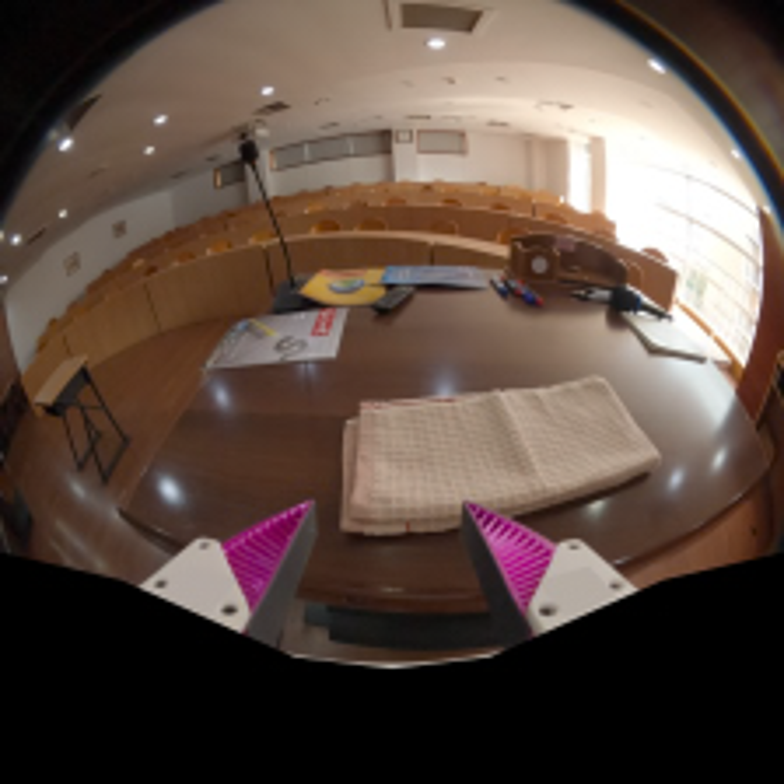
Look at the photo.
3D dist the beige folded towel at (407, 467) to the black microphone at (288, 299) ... 55.7 cm.
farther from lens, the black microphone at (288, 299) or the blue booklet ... The blue booklet.
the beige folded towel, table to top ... 3.3 cm.
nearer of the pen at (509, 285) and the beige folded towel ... The beige folded towel.
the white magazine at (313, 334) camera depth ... 57.7 cm.
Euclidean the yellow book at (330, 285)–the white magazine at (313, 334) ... 26.7 cm.
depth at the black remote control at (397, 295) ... 67.0 cm.
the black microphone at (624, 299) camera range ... 62.5 cm.
